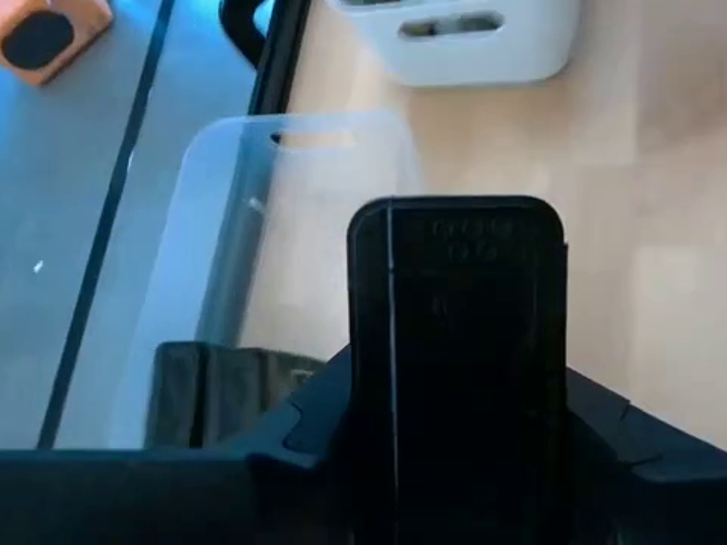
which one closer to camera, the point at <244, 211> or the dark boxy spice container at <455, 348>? The dark boxy spice container at <455, 348>
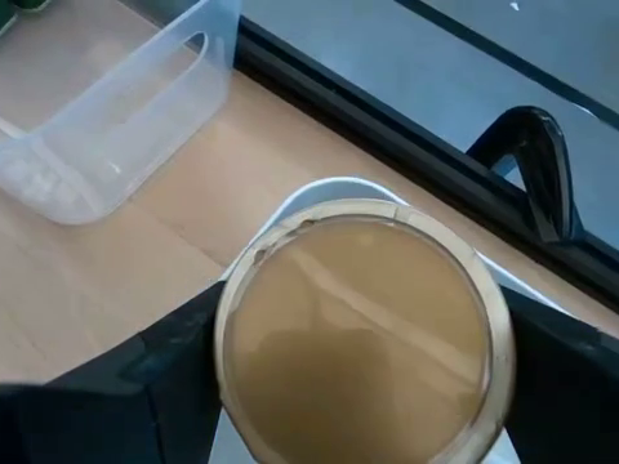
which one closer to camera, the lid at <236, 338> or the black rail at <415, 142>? The lid
